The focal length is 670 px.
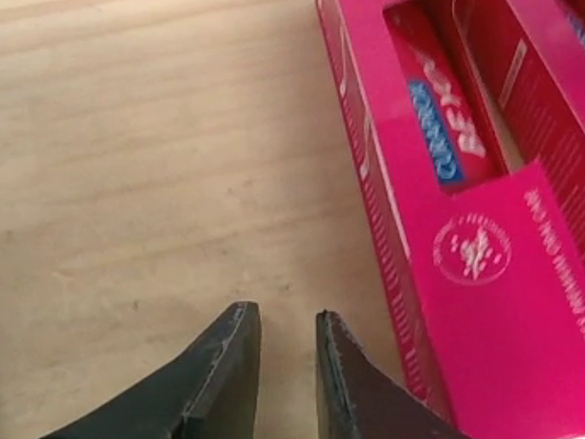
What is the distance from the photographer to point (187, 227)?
7.18 inches

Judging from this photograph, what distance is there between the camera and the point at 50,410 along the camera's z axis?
15.6 cm

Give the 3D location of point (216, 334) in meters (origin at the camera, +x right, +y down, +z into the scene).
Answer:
(-0.014, 0.021, 0.123)

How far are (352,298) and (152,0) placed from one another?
12.3 cm

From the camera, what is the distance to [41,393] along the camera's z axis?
158 mm

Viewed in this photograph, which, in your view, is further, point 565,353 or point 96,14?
point 96,14

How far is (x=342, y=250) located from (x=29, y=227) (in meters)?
0.084

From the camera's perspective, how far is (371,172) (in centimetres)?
17.1

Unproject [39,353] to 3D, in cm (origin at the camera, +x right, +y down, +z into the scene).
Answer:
(-6.2, 3.3, 16.3)

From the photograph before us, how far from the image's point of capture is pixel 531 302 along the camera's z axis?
13.5cm

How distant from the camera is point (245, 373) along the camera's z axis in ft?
0.412

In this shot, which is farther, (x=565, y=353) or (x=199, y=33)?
(x=199, y=33)

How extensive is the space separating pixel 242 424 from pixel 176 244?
7.0cm

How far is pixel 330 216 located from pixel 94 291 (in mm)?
66

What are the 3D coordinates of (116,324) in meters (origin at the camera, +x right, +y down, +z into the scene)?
(-0.044, 0.026, 0.168)

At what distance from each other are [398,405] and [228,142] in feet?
0.401

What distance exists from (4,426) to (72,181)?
2.69 inches

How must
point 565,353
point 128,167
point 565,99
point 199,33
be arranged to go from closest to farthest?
point 565,353 < point 565,99 < point 128,167 < point 199,33

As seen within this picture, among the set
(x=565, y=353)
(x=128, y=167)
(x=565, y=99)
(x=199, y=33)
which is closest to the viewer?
(x=565, y=353)

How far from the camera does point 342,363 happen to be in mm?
106

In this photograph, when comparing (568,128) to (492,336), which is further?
(568,128)

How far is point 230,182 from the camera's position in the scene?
0.190 metres

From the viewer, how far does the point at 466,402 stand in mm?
125
